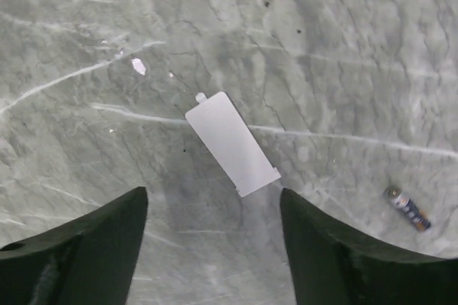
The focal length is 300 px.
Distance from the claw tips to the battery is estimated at 11.4 cm.
